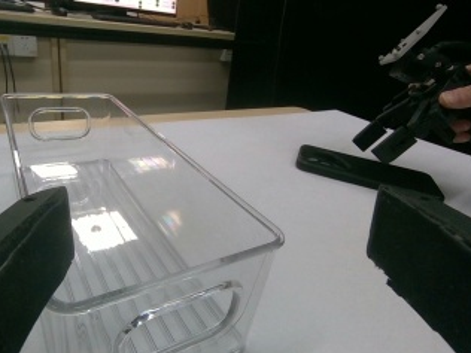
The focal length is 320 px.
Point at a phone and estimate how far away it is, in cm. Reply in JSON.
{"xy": [362, 172], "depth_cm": 39.1}
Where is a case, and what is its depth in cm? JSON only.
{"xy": [155, 297], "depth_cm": 11.6}
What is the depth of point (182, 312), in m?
0.190
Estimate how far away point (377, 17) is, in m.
1.161
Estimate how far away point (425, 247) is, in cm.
7.3
